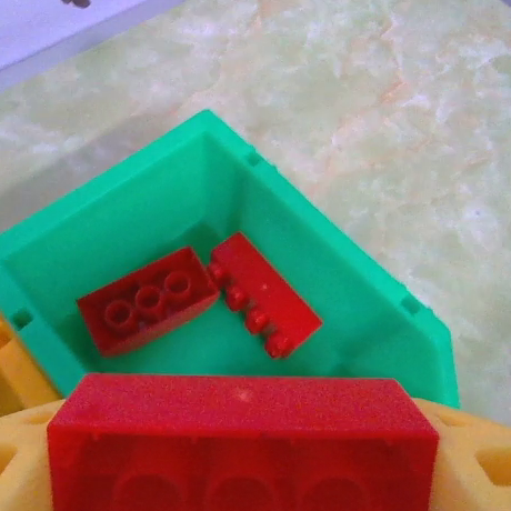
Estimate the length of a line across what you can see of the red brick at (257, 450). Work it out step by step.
True size ≈ 5.9 cm
Endpoints: (49, 450), (437, 450)
Size in the image = 437 - 49 = 388 px
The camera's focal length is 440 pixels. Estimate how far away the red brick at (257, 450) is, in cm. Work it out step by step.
Depth = focal length * true size / size in the image = 440 * 5.9 / 388 = 6.7 cm
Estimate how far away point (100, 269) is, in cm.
21.6
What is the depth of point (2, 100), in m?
0.290
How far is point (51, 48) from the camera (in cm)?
32.8
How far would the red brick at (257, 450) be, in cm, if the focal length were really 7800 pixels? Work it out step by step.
Depth = focal length * true size / size in the image = 7800 * 5.9 / 388 = 118.6 cm
